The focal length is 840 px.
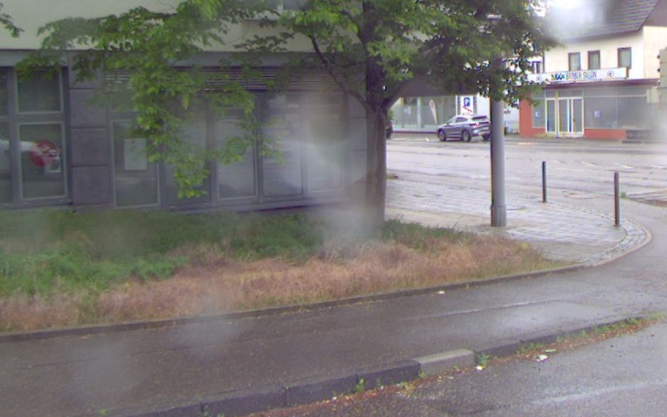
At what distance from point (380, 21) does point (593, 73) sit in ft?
142

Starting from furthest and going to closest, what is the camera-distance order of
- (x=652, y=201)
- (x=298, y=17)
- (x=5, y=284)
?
(x=652, y=201)
(x=298, y=17)
(x=5, y=284)

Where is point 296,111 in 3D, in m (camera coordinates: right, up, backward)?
(-0.55, 1.46, -13.28)

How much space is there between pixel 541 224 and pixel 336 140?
3.75 m

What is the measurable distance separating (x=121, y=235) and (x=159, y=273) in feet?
6.98

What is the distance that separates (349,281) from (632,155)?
26.8m

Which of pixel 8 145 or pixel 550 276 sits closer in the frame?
pixel 550 276

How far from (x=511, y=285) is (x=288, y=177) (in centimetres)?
602

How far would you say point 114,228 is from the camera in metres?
9.15

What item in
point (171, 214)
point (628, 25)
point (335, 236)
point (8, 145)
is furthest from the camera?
point (628, 25)

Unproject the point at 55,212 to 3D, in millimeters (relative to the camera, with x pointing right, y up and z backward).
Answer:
(-3215, -22, -10457)

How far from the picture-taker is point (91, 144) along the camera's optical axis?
11.9 m

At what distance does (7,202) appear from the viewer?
1164 cm

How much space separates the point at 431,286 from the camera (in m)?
8.02

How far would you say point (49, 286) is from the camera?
22.3 feet

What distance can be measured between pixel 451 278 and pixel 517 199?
10264mm

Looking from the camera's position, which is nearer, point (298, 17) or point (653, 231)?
point (298, 17)

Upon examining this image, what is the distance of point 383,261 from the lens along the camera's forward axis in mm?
8429

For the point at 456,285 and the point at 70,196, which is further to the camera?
the point at 70,196

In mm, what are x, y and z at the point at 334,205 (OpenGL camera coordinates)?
(54, 49, -13643)

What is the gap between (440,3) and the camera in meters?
9.19

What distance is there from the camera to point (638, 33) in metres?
48.0

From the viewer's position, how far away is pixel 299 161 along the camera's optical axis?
13.4 meters
